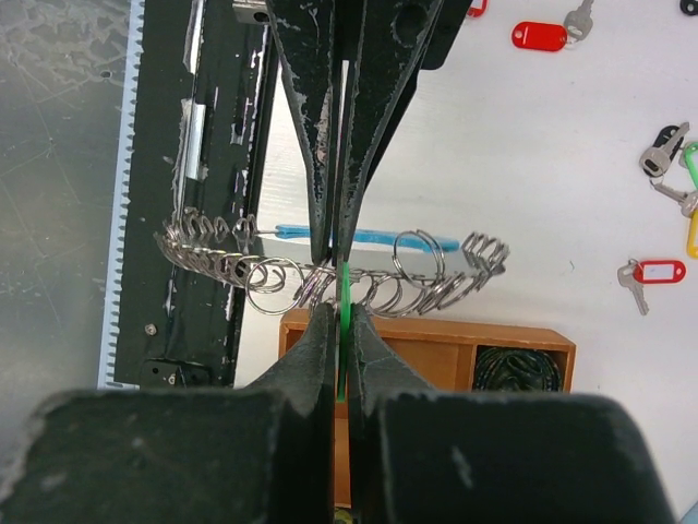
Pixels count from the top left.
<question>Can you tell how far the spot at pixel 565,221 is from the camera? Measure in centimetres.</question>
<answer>Roughly 40.0 cm.</answer>
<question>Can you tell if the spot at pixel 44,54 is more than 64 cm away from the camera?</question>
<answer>No</answer>
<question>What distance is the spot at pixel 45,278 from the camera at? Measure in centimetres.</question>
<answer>That's 42.2 cm.</answer>
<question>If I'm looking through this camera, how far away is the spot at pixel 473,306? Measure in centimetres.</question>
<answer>41.4 cm or so.</answer>
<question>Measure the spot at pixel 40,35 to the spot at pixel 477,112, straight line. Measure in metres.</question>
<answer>Looks like 0.410 m.</answer>
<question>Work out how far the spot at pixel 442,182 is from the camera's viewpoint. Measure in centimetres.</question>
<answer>Roughly 40.0 cm from the viewpoint.</answer>
